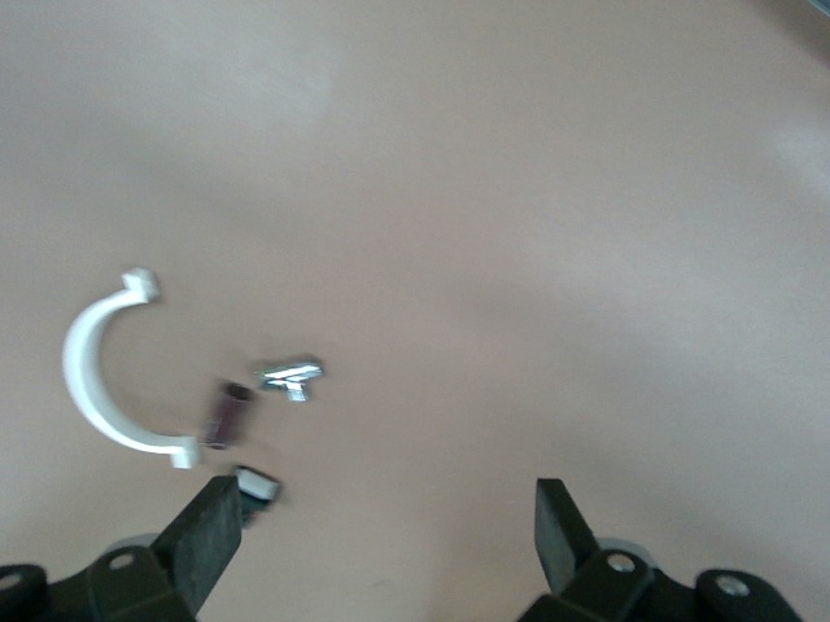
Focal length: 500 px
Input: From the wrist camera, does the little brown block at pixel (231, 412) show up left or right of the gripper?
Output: Left
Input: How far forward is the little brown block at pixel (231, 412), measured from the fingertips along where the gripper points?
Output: ~0.315 metres
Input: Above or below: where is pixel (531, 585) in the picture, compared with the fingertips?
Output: Below
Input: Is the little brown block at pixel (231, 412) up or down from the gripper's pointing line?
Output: Down
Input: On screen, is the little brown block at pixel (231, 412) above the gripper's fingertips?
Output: Yes
